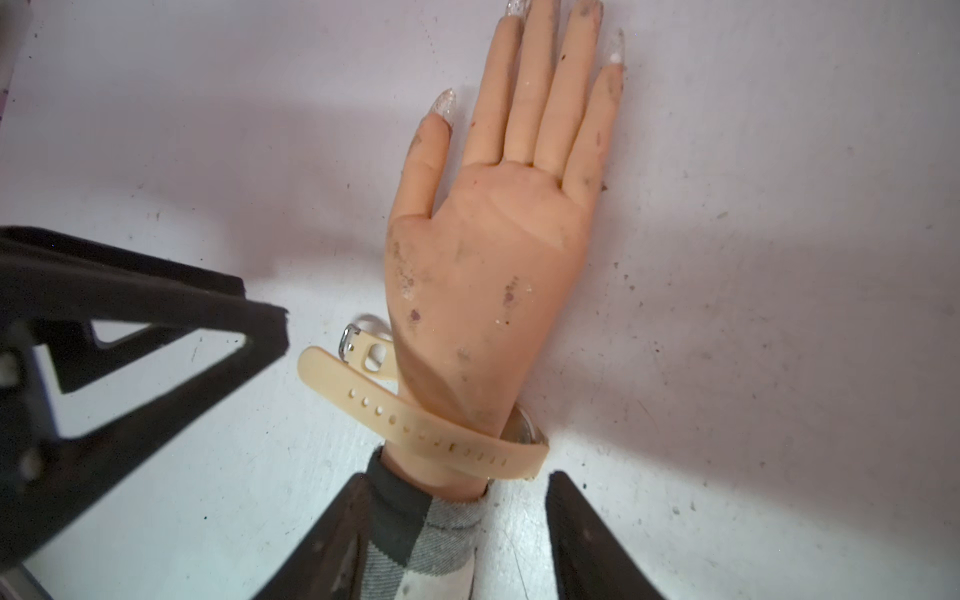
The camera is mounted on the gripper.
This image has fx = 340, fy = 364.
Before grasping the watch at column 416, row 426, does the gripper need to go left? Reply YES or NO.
YES
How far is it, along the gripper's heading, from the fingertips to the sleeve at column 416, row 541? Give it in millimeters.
12 millimeters
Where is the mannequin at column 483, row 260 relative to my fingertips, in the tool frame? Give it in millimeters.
5 millimeters to the right, then 42 millimeters up, then 61 millimeters forward
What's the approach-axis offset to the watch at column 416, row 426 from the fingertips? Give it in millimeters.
23 millimeters
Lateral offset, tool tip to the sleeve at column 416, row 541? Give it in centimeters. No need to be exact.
2 centimeters to the left
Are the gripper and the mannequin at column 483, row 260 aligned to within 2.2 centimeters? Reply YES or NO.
NO
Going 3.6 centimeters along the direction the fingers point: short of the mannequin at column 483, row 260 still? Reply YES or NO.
YES
